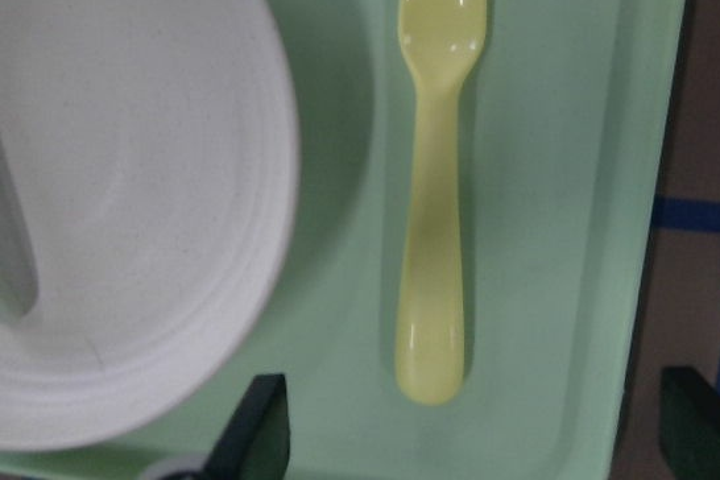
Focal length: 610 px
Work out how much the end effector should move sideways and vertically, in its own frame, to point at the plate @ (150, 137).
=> left 3.9 inches, then up 2.5 inches
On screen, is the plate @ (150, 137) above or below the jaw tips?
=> above
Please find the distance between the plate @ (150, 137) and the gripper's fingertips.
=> 4.9 inches
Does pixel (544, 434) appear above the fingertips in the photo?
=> no
